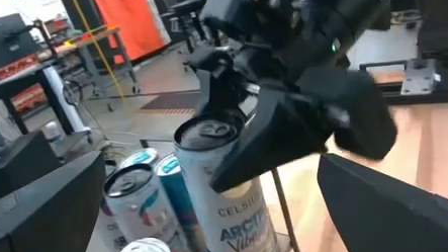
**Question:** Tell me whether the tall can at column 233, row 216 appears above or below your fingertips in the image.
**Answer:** In the image, the tall can at column 233, row 216 is below the fingertips.

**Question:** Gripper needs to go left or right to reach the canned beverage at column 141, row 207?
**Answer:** Going by the photo, left.

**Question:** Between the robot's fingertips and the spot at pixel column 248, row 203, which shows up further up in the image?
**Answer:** The robot's fingertips are further up in the image.

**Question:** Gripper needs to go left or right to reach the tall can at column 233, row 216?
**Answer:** Going by the photo, right.

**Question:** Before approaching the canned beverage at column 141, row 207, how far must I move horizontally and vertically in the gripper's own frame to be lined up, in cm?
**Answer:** It's 5.0 centimetres to the left and 13.9 centimetres down.

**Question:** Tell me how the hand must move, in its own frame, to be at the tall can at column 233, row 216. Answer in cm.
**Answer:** In the end effector's own frame, reaching the tall can at column 233, row 216 takes a move of 2.8 centimetres to the right, 10.8 centimetres down and 11.3 centimetres forward.

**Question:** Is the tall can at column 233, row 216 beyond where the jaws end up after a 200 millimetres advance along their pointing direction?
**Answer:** no

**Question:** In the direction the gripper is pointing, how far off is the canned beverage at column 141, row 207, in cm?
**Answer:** Estimated 16.4 centimetres.

